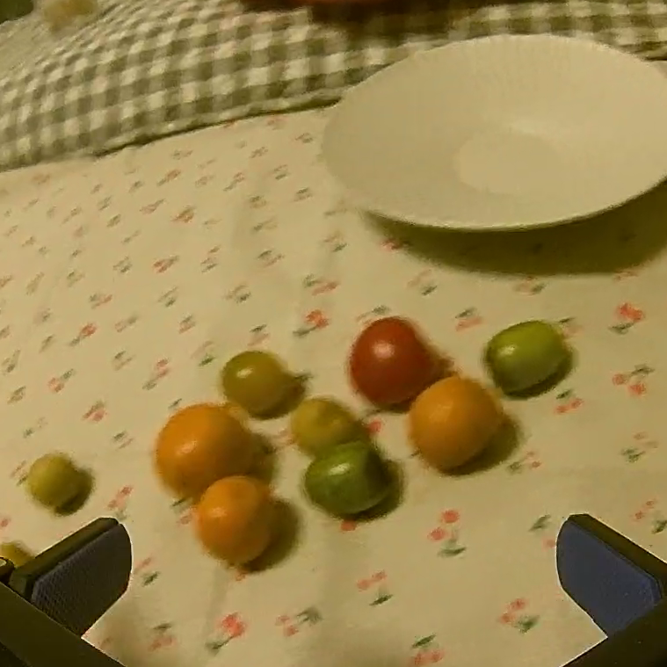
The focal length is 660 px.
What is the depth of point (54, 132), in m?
0.529
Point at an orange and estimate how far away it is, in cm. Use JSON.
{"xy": [205, 445], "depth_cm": 25.7}
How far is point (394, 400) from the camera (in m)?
0.278
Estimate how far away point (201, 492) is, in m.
0.259
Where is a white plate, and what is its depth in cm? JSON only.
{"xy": [503, 132], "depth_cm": 39.0}
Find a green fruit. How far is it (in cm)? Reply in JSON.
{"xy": [527, 354], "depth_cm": 26.1}
